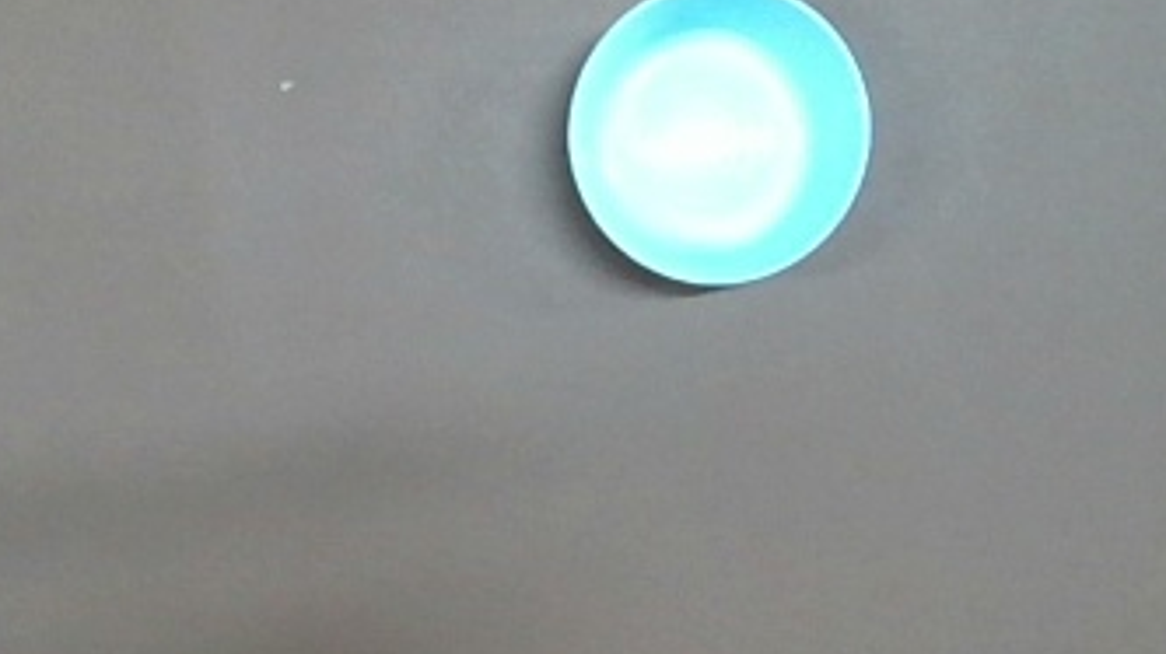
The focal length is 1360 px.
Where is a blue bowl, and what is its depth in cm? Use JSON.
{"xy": [719, 134], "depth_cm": 57.3}
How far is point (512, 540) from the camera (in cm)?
59.7
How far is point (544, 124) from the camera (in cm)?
57.5
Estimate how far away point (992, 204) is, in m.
0.57
